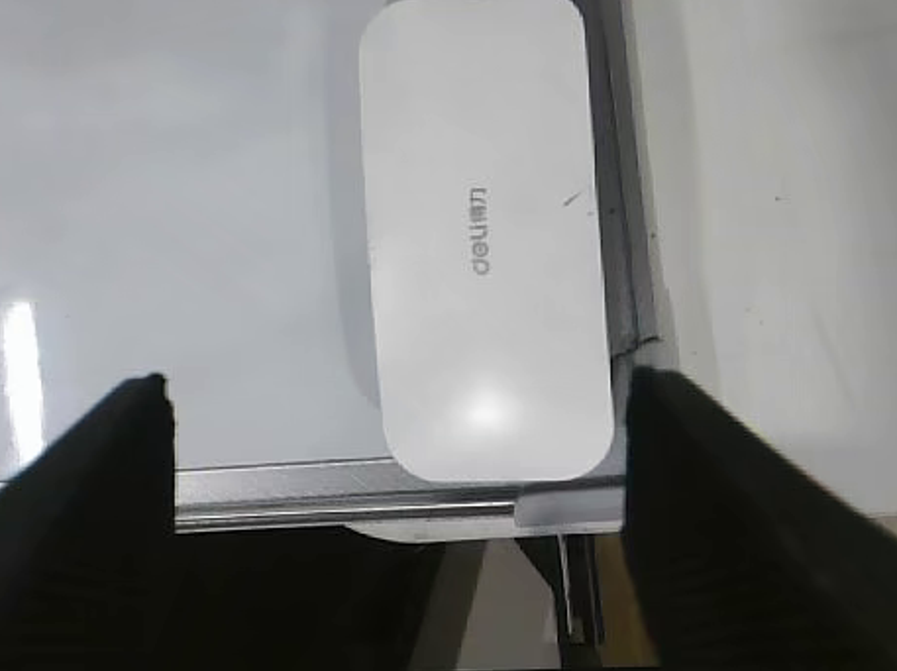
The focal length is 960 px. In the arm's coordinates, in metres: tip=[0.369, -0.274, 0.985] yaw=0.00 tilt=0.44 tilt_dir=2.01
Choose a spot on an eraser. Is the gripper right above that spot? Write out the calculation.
Eraser: pixel (477, 261)
Where the gripper would land: (487, 310)
Error right in the picture: about -0.002 m
Error up in the picture: about 0.013 m
Picture right, in the arm's axes = (cos(yaw), sin(yaw)) = (cos(0.00), sin(0.00)) = (1.000, 0.000)
Picture up, in the arm's axes = (-sin(yaw), cos(yaw)) = (0.000, 1.000)
Move = error right * picture right + error up * picture up = -0.002 * (1.000, 0.000) + 0.013 * (0.000, 1.000) = (-0.002, 0.013) m
Goal = tip + move = (0.369, -0.274) + (-0.002, 0.013) = (0.367, -0.261) m
Distance to move = sqrt((-0.002)^2 + 0.013^2) = 0.013 m
Lined up (within 0.02 m)? 0.013 < 0.02, so yes
